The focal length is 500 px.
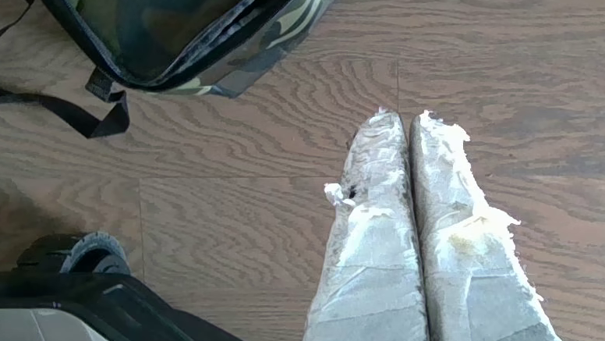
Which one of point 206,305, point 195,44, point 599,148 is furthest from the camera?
point 206,305

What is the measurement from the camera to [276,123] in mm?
575

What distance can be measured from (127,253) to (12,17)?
0.303 meters

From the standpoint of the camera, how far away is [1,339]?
1.199 feet

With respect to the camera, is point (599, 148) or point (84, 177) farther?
point (84, 177)

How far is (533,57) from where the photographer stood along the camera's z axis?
0.518m

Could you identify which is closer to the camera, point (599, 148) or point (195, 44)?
point (195, 44)

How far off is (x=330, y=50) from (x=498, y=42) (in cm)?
18.3

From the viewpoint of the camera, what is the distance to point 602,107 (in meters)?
0.509

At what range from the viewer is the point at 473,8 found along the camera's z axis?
1.726ft

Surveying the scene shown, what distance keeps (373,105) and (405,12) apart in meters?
0.108

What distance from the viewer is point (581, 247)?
1.730 feet

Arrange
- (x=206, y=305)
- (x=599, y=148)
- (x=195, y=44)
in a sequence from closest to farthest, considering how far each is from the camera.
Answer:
(x=195, y=44)
(x=599, y=148)
(x=206, y=305)

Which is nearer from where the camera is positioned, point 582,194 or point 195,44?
point 195,44

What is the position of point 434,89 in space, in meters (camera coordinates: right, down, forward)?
(0.145, -0.088, 0.540)

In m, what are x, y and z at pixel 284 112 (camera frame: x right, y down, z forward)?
(-0.018, -0.064, 0.572)

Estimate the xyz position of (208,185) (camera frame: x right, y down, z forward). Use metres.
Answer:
(-0.105, 0.017, 0.595)

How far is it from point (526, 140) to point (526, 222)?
3.58 inches

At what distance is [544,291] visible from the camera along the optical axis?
1.767 ft

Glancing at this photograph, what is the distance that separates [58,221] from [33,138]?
101 millimetres

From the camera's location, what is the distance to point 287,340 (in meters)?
0.597

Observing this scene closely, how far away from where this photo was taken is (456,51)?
0.533m

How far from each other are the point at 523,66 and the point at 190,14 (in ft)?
1.129
